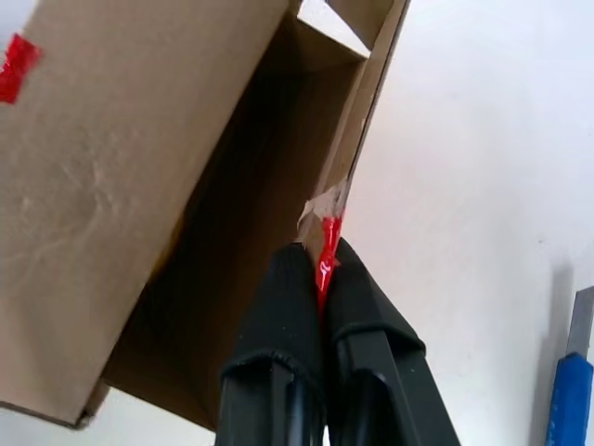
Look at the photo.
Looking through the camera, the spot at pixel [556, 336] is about 17.2 centimeters away.
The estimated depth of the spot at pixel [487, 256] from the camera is 17.9 centimeters.
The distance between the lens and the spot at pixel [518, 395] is 17.0 centimeters.
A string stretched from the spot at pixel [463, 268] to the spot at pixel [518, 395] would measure 6.4 centimeters.
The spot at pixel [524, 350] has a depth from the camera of 17.2 centimeters.
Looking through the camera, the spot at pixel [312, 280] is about 6.8 centimeters away.
